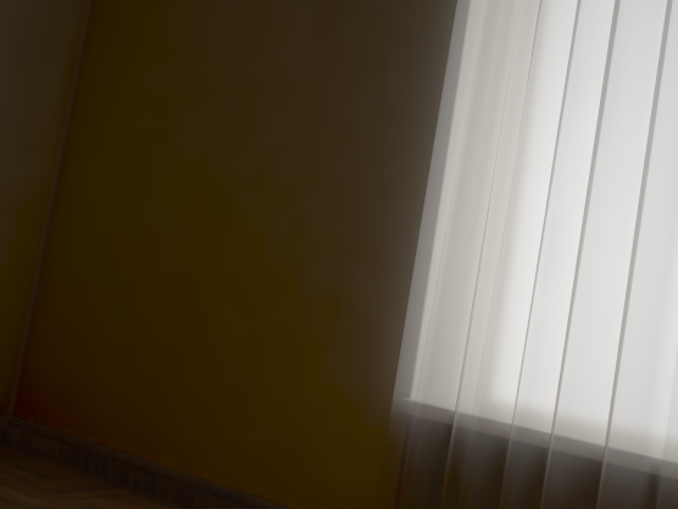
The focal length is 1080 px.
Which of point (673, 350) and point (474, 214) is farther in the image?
point (474, 214)

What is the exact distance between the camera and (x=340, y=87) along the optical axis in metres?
3.28

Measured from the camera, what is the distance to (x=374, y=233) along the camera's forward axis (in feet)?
10.3

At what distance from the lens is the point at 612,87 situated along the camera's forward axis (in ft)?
8.63

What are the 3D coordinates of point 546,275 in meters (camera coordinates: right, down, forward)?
(0.52, 0.05, 2.69)

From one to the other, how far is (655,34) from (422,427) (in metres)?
1.17

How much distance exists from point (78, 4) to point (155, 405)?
154 cm

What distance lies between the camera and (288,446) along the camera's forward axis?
324 cm

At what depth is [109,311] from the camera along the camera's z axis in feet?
12.4

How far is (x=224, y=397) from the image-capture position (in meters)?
3.41

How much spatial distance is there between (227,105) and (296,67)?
303 mm

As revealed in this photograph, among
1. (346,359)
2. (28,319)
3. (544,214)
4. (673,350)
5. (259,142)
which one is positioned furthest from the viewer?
(28,319)

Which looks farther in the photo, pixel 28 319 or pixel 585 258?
pixel 28 319

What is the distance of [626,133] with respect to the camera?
2.62 meters

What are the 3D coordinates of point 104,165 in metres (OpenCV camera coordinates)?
(-0.84, -0.32, 3.89)

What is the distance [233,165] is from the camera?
351 centimetres

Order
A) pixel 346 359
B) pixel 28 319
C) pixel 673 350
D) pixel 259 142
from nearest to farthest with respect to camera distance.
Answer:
pixel 673 350 → pixel 346 359 → pixel 259 142 → pixel 28 319

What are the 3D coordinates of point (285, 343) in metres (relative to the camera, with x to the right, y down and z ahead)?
(-0.16, 0.27, 3.29)

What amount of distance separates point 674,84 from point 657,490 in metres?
0.95

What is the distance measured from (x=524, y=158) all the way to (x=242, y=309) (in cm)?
110

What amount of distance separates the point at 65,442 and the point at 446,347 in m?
1.61

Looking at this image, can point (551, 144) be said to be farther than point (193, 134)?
No

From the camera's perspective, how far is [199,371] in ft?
11.4
